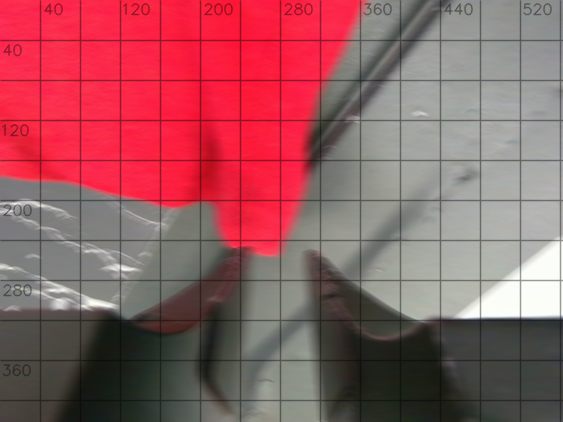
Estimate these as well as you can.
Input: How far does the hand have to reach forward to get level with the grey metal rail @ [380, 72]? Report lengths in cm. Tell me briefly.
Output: Close to 5.6 centimeters.
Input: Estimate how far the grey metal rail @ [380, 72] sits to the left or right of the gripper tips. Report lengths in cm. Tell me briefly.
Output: It comes to 4.2 centimeters to the right.
